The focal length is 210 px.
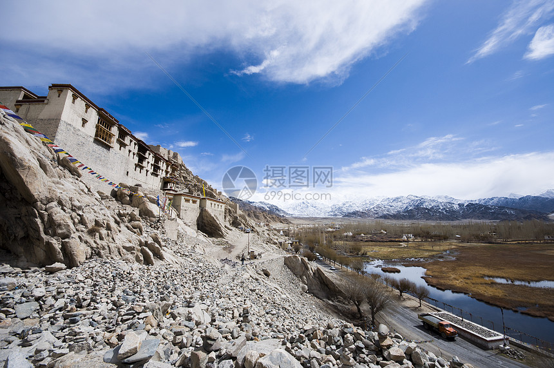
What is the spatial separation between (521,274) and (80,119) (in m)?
81.1

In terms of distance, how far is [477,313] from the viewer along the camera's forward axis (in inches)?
1153

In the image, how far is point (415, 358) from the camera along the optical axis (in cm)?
676

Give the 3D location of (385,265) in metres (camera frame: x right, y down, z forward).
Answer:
(30.41, 22.74, 59.28)

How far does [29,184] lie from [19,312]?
723cm

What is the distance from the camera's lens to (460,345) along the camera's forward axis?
2025 cm

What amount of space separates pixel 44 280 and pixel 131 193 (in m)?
14.8

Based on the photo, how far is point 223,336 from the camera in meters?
7.64

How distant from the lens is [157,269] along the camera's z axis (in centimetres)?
1412

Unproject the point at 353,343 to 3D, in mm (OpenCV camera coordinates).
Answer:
(2832, 5903, 7852)

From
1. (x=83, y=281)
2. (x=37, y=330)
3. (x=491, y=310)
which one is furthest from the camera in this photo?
(x=491, y=310)

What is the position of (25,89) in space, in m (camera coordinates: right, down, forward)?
(-24.18, -9.04, 20.34)

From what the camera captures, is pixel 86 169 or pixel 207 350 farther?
pixel 86 169

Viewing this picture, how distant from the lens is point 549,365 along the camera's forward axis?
1683cm

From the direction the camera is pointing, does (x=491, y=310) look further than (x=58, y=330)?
Yes

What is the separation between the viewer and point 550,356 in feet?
59.2

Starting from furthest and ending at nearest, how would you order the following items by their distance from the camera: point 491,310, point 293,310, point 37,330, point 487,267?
point 487,267, point 491,310, point 293,310, point 37,330

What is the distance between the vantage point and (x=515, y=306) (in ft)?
101

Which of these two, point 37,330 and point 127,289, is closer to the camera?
point 37,330

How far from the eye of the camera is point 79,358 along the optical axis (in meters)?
5.65

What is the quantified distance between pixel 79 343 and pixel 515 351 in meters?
32.1

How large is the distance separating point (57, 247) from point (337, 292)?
30822mm

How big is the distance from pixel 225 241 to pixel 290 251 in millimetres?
23903
